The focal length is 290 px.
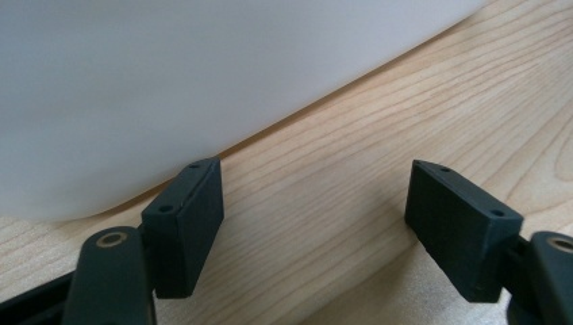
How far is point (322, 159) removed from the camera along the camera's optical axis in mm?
116

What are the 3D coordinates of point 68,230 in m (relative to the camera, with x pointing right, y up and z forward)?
(-0.077, -0.024, 0.103)

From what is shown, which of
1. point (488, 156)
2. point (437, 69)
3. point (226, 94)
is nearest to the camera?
point (226, 94)

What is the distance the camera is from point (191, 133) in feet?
0.306

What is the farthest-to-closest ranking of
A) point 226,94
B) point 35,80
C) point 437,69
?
point 437,69
point 226,94
point 35,80

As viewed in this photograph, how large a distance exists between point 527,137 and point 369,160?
69mm

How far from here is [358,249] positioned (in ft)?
0.323

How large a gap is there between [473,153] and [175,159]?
0.115 m

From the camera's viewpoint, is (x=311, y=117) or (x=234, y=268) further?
(x=311, y=117)

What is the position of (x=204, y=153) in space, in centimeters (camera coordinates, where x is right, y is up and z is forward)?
(-2.8, 0.3, 10.1)

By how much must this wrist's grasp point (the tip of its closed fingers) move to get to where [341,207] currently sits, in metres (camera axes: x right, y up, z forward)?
(0.010, -0.010, -0.007)

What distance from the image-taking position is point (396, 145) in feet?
0.390

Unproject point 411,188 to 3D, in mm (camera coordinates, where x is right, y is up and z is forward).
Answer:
(38, -8, 89)

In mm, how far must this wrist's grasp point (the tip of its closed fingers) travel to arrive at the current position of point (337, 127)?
26

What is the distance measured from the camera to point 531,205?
10.6cm

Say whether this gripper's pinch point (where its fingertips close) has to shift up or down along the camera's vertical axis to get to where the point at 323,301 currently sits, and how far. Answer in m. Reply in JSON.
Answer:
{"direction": "down", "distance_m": 0.037}

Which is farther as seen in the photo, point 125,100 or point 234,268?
point 234,268

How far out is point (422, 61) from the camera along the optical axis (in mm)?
143

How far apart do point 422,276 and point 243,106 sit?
8.1cm

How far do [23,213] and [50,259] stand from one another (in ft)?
0.072

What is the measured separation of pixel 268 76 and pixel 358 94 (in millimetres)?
55

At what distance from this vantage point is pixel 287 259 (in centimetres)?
9.7

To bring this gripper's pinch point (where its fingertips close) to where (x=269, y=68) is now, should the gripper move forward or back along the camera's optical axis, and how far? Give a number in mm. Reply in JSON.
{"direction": "back", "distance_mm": 21}

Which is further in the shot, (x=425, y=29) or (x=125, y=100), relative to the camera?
(x=425, y=29)

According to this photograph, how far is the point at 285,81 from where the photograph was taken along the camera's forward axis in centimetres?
10.0

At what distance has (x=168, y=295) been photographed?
6.9 centimetres

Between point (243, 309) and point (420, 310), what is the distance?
0.179 ft
